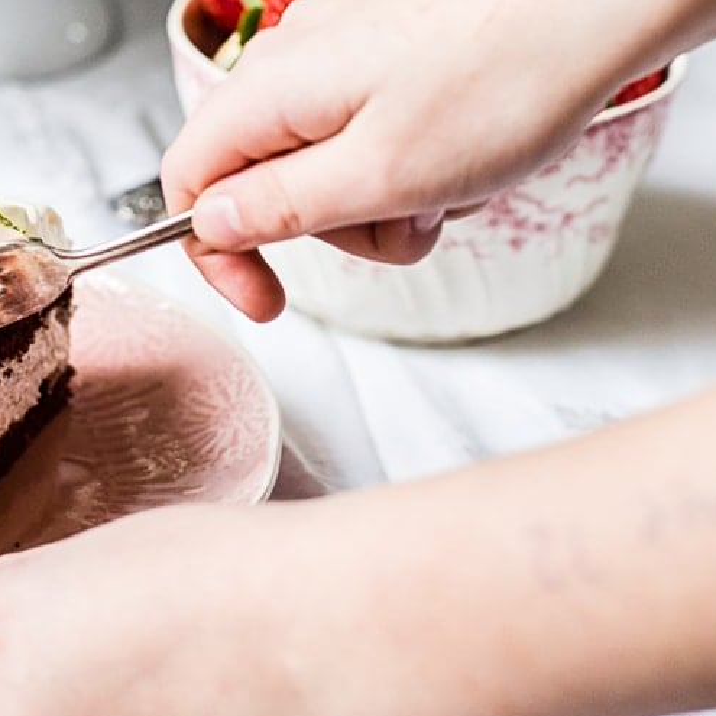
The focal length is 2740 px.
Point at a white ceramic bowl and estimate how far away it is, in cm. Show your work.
Location: (467, 249)
Edges: (181, 104), (614, 239)
Apparent size = √((614 - 181)² + (239 - 104)²) = 454 px
Actual size ≈ 11.2 cm
Distance from the camera = focal length · actual size / apparent size = 2740 · 11.2 / 454 = 67.6 cm
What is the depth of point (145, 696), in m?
0.512
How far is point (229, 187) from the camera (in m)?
0.584
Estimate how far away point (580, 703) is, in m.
0.492
